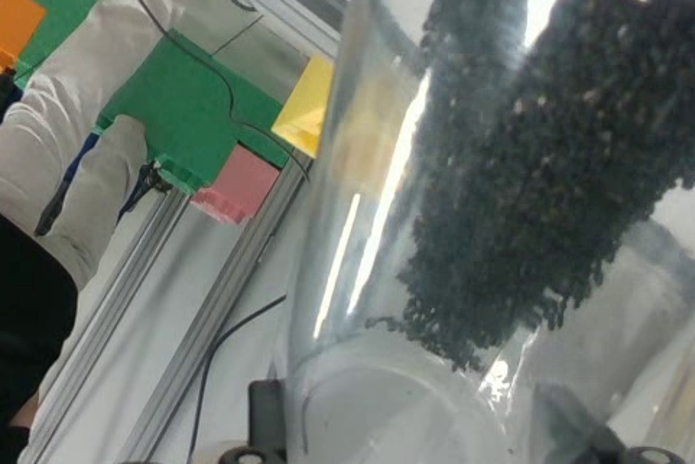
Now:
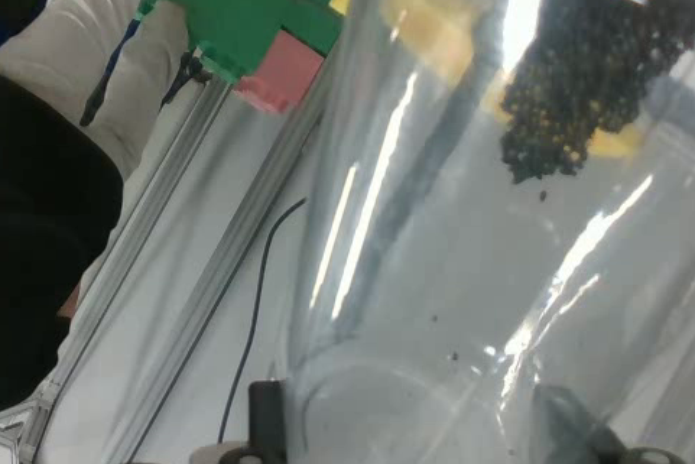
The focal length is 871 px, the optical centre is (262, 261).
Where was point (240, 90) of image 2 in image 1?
[198, 201]
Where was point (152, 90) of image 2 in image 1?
[111, 200]
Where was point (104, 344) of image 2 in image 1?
[57, 456]
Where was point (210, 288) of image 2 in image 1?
[165, 398]
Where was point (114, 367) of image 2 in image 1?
out of view
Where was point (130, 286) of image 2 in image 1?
[86, 396]
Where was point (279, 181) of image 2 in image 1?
[236, 289]
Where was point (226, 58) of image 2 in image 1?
[183, 171]
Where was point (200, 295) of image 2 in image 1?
[155, 405]
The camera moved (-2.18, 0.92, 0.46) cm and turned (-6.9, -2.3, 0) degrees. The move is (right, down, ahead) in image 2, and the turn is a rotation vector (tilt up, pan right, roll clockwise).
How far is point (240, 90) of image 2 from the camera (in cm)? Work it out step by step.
Same point in image 1: (198, 201)
Lens distortion: small
Corrected for the turn = (198, 201) rotated by (6.9, 2.3, 0) degrees = (232, 94)
Disparity in x = 232 - 240 = -8 px, too small to triangulate
Depth ≈ 254.7 cm
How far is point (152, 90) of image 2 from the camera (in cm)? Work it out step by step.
Same point in image 1: (111, 200)
Lens distortion: small
Corrected for the turn = (111, 200) rotated by (6.9, 2.3, 0) degrees = (145, 94)
Disparity in x = 145 - 152 = -7 px, too small to triangulate
Depth ≈ 206.2 cm
